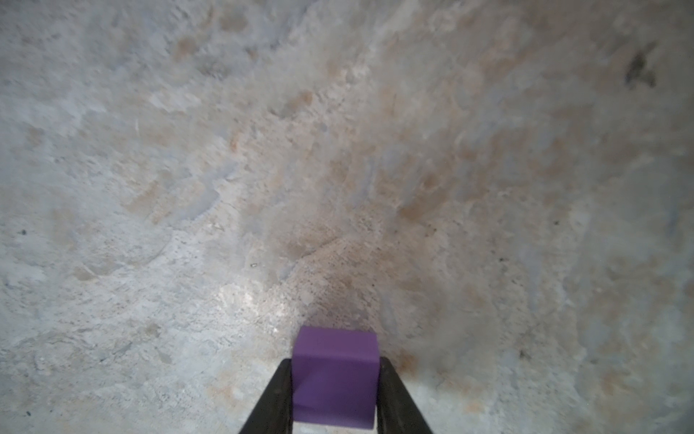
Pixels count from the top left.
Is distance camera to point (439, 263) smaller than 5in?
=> Yes
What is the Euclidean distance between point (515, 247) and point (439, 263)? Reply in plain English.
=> Estimated: 1in.
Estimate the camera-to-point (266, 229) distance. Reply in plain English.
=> I'd say 4in.
